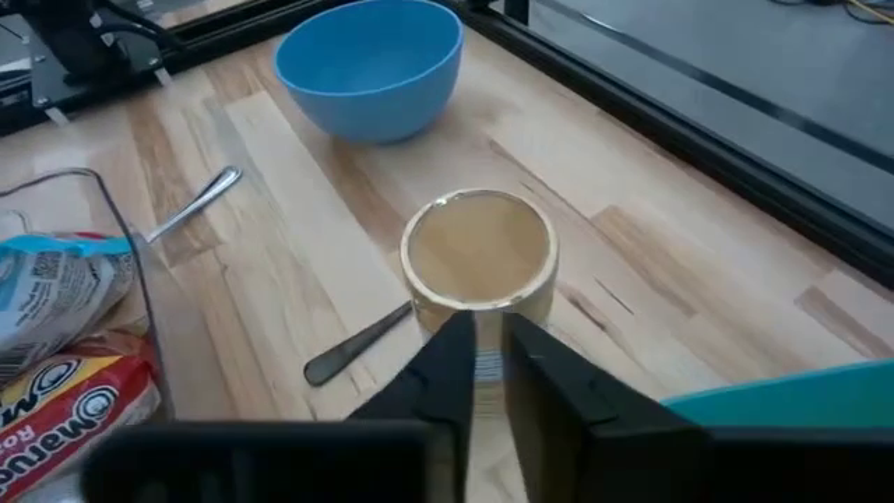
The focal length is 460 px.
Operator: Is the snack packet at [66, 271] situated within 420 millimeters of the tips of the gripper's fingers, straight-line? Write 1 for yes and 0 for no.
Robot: 1
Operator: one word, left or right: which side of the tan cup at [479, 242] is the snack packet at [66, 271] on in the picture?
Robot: left
